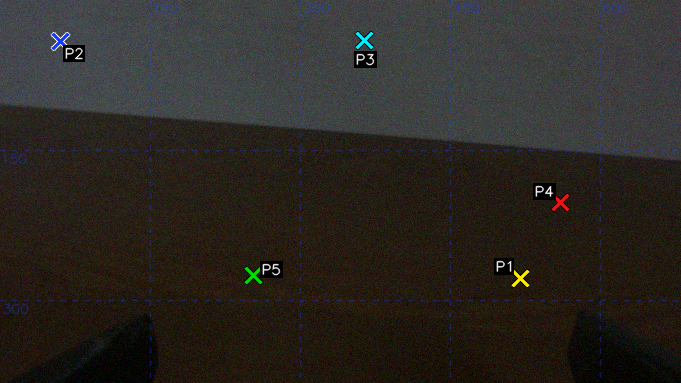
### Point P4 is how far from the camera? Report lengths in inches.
~18.4 inches.

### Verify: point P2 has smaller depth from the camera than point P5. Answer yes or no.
No.

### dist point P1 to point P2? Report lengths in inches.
~26.7 inches.

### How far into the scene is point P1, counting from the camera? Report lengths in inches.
~14.0 inches.

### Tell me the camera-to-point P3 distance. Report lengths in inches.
~21.8 inches.

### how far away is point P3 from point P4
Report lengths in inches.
~12.5 inches.

